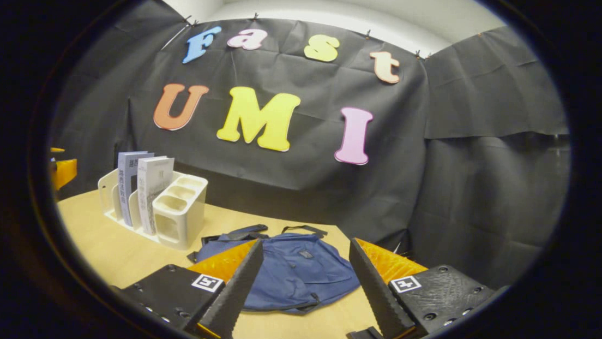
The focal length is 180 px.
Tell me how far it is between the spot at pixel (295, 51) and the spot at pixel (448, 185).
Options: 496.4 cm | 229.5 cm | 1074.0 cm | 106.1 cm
106.1 cm
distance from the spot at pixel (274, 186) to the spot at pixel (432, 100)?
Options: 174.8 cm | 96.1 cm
96.1 cm
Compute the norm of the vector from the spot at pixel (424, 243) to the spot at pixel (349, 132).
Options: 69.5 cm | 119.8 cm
69.5 cm
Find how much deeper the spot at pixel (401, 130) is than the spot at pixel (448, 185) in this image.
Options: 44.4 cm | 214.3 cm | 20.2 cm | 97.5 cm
20.2 cm
